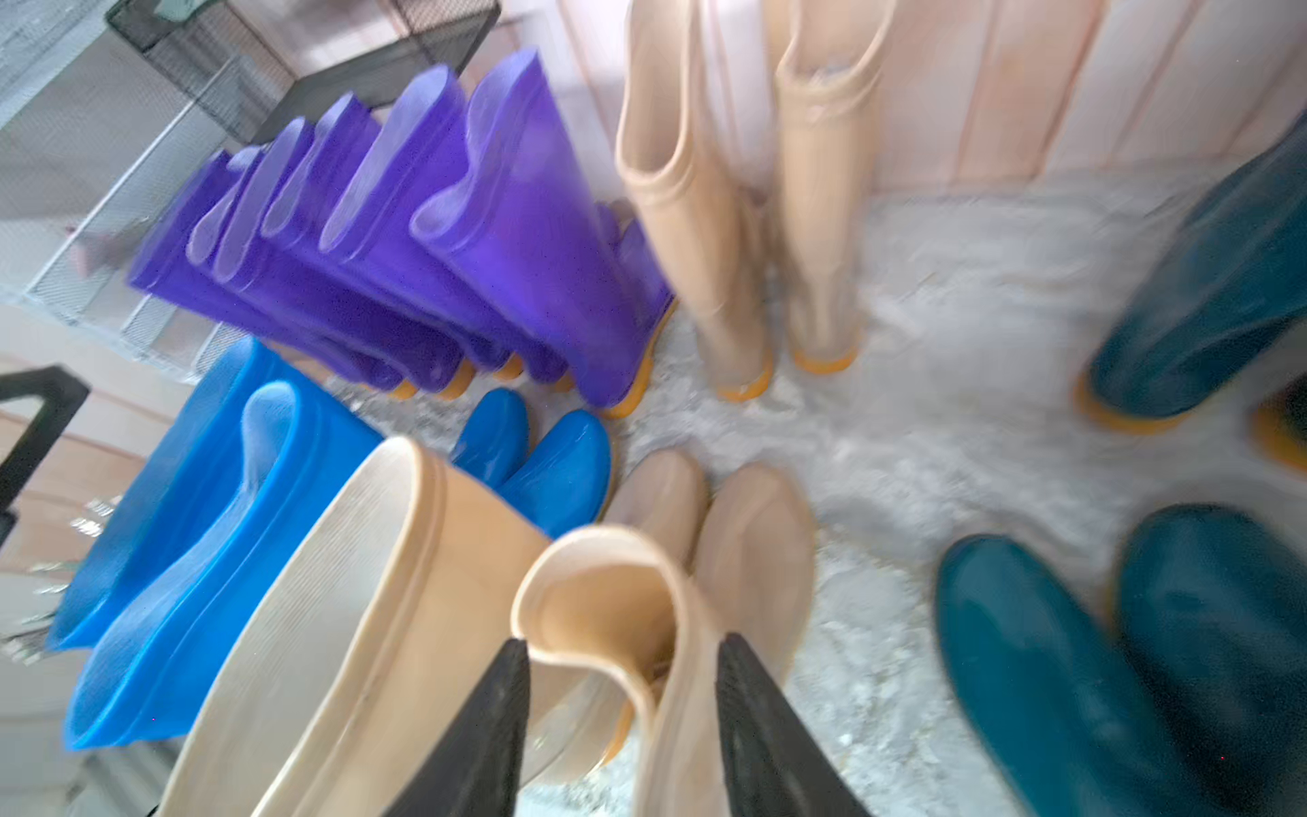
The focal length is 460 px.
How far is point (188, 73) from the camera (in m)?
0.480
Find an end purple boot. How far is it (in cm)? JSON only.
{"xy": [519, 228], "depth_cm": 28.4}
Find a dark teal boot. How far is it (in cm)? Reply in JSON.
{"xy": [1055, 702], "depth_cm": 23.6}
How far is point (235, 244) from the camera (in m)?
0.363
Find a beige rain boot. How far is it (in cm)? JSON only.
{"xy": [696, 214], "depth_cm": 23.3}
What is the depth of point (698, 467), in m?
0.399
